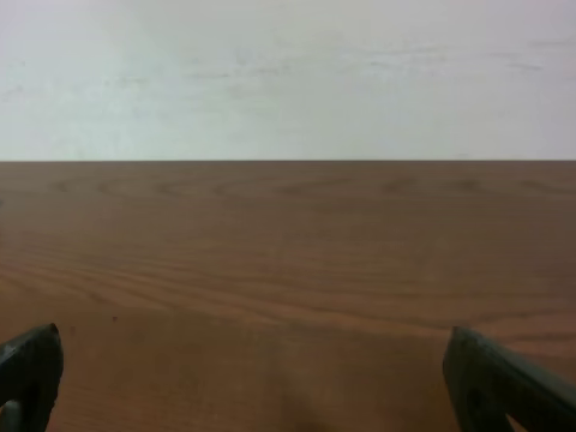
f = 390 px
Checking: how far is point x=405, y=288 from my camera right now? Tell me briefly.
356 millimeters.
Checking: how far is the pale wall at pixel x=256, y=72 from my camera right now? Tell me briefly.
566 millimeters.
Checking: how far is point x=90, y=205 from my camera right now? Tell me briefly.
540 millimeters.
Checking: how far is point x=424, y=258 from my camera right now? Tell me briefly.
392 millimeters.
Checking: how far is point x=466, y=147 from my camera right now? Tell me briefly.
569 millimeters.
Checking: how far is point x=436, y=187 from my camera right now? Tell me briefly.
515 millimeters.
